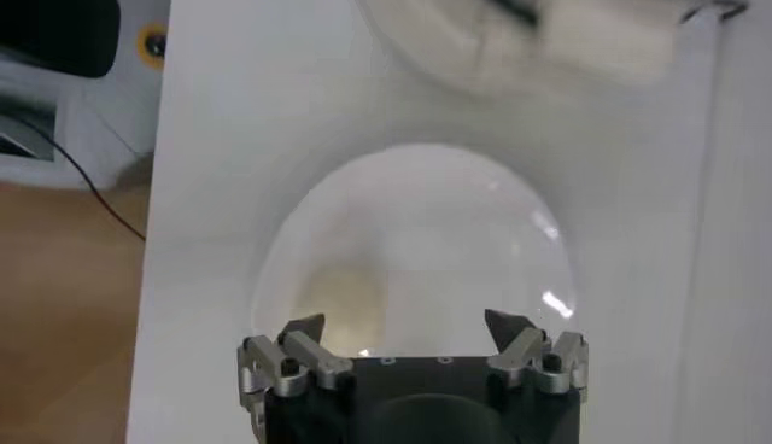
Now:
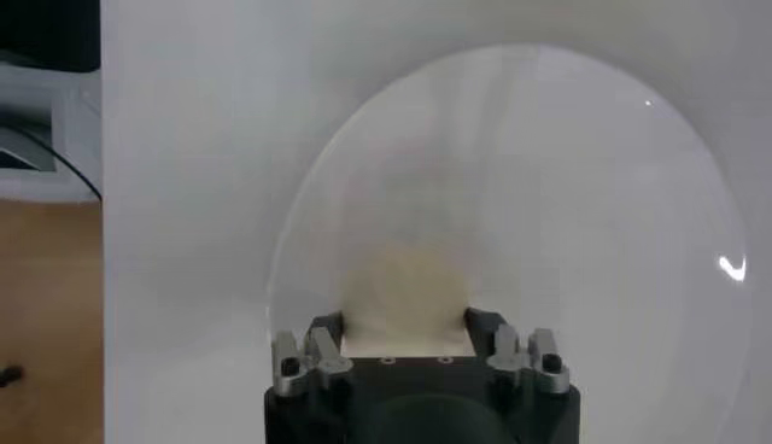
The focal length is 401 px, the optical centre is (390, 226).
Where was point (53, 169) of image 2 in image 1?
[51, 158]
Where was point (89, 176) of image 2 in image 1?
[85, 168]
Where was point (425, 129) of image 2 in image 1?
[368, 193]
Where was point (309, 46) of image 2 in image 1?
[297, 127]
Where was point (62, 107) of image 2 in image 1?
[66, 105]
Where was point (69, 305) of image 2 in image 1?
[43, 283]
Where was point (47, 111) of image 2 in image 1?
[52, 107]
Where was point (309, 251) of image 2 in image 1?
[282, 267]
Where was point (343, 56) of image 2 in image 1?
[319, 136]
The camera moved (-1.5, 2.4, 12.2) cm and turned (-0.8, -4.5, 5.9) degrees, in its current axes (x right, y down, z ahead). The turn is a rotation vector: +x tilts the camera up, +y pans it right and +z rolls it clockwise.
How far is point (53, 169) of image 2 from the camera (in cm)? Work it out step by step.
Match in image 1: (51, 158)
Lens distortion: small
With the camera's turn undone = (51, 158) rotated by (0.8, 4.5, -5.9) degrees = (96, 188)
Disparity in x = 96 − 53 = 43 px
Pixels from centre = 96 − 390 = -294 px
Depth = (focal length × move right − pixels from centre × move ahead) / disparity = (401 × (-1.5) − (-294) × 12.2) / 43 = (-601.5 − (-3586.8)) / 43 = 2985.3 / 43 = 69.4 cm
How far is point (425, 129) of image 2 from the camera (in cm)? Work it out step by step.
Match in image 1: (368, 193)
Lens distortion: small
With the camera's turn undone = (368, 193) rotated by (0.8, 4.5, -5.9) degrees = (396, 188)
Disparity in y = 188 − 129 = 59 px
Pixels from centre = 188 − 226 = -38 px
Depth = (focal length × move down − pixels from centre × move ahead) / disparity = (401 × 2.4 − (-38) × 12.2) / 59 = (962.4 − (-463.6)) / 59 = 1426 / 59 = 24.2 cm
